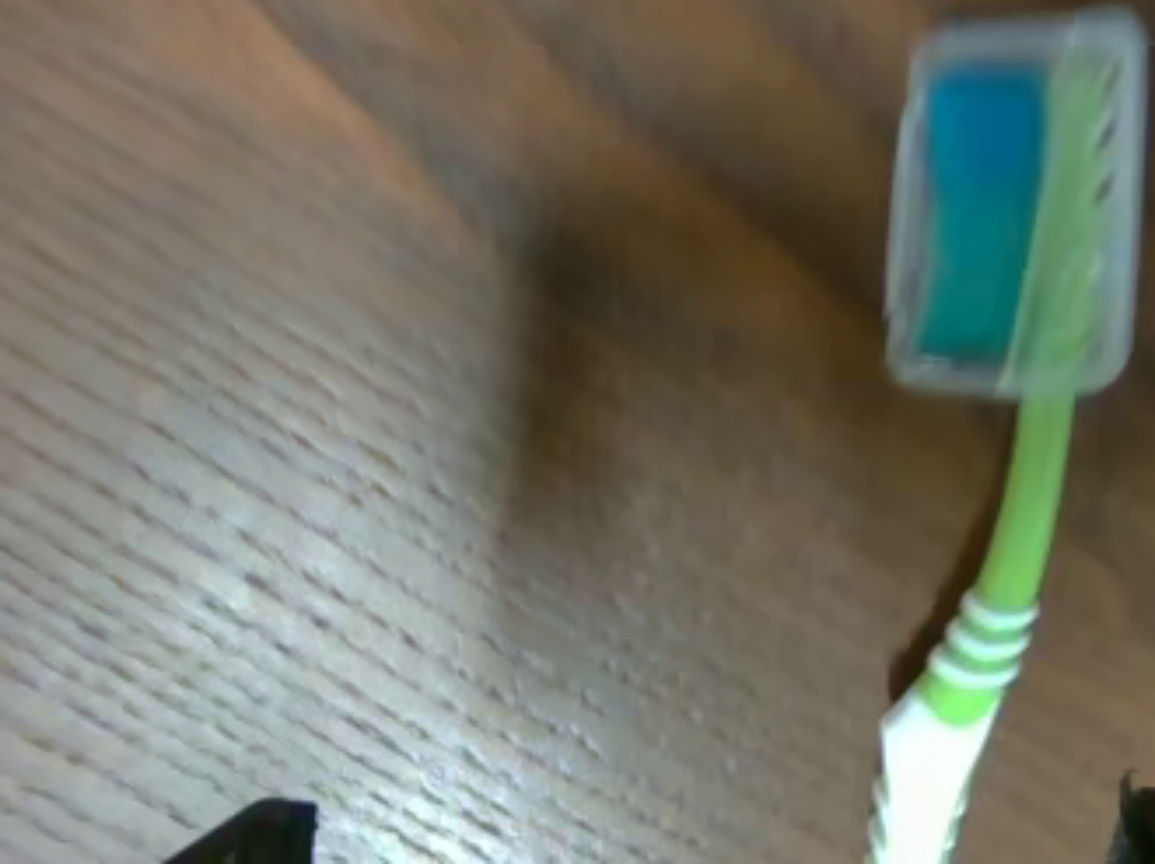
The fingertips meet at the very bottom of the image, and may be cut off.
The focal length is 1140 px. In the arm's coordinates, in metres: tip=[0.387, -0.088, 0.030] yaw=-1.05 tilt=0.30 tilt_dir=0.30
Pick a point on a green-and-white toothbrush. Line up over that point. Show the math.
Green-and-white toothbrush: at (1027, 89)
Going straight down, the gripper lands at: (660, 687)
Error right in the image: about 0.036 m
Error up in the image: about 0.066 m
Image right, in the arm's axes = (cos(yaw), sin(yaw)) = (cos(-1.05), sin(-1.05)) = (0.498, -0.867)
Image up, in the arm's axes = (-sin(yaw), cos(yaw)) = (0.867, 0.498)
Move = error right * image right + error up * image up = 0.036 * (0.498, -0.867) + 0.066 * (0.867, 0.498) = (0.075, 0.002) m
Target = tip + move = (0.387, -0.088) + (0.075, 0.002) = (0.462, -0.086) m
Distance to move = sqrt(0.075^2 + 0.002^2) = 0.075 m
Lined up before moving (within 0.02 m)? 0.075 >= 0.02, so no
